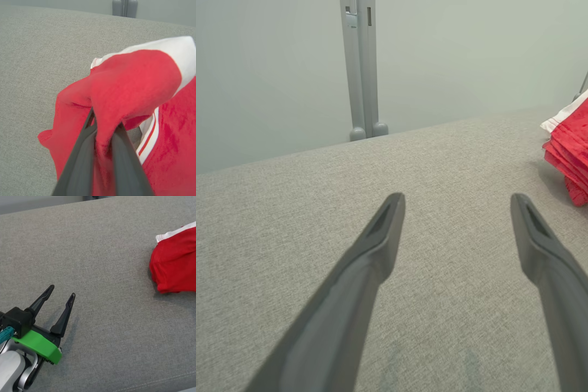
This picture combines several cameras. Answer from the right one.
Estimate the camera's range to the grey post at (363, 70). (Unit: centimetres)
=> 63.0 centimetres.
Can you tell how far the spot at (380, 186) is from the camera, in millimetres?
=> 300 millimetres.
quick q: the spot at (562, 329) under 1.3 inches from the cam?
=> No.
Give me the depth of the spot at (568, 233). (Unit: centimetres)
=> 24.0 centimetres.
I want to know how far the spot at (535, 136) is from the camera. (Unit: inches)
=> 16.1 inches.
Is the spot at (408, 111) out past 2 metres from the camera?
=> No.
